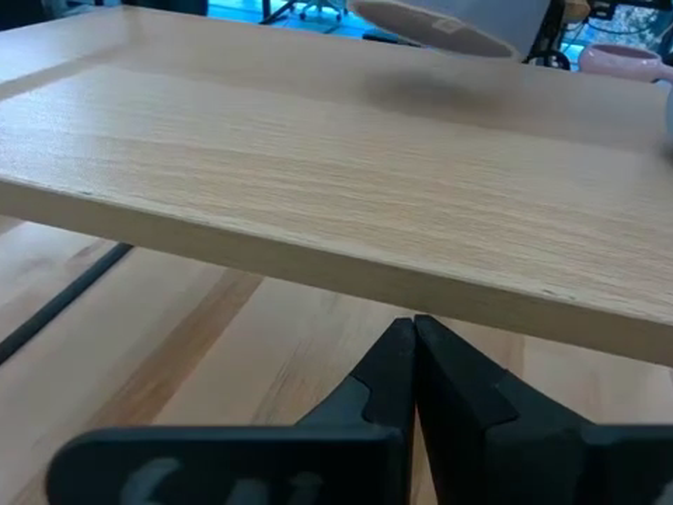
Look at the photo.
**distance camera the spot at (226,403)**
around 246 mm

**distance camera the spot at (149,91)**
around 181 mm

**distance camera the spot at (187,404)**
around 245 mm

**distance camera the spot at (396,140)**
around 161 mm

